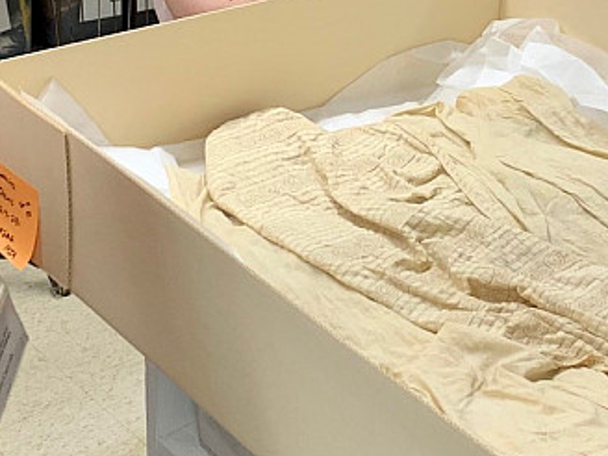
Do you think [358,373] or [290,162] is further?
[290,162]

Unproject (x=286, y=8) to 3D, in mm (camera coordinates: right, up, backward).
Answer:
(-19, 240, -1577)

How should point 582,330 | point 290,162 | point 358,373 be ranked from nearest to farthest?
point 358,373 → point 582,330 → point 290,162

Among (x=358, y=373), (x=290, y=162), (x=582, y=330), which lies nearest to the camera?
(x=358, y=373)

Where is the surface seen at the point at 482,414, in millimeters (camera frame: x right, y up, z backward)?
(139, -144, -1137)

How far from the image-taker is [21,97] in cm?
132

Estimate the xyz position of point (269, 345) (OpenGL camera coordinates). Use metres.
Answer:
(-0.02, -0.09, -1.08)

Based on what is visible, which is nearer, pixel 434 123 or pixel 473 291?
pixel 473 291

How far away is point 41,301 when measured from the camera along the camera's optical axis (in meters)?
2.78

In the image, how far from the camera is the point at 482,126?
4.97ft

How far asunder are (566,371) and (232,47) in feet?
1.83

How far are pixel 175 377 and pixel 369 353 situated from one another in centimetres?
17

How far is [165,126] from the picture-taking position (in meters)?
1.55

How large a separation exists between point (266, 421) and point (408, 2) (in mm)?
704

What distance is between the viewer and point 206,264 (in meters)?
1.11

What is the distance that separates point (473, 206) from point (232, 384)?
0.34 m

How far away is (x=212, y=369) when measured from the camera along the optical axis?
46.4 inches

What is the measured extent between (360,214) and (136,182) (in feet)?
0.86

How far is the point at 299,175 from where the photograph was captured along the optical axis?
144 cm

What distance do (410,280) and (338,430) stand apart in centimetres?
27

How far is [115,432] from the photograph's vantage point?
2.46 metres

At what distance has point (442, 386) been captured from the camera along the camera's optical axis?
1.16 m
